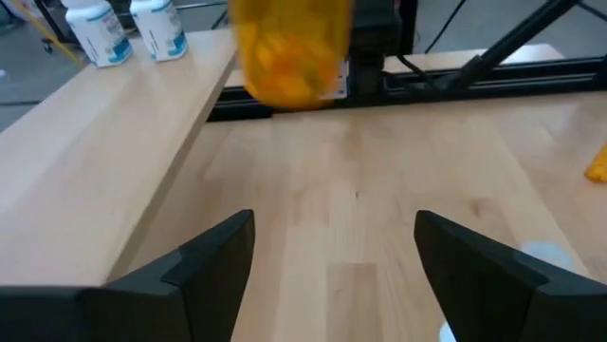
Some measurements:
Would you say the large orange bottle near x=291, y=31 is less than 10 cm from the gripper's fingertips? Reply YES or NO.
YES.
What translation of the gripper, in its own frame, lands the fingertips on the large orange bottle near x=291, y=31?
1.5 cm to the left / 6.4 cm up / 0.6 cm forward.
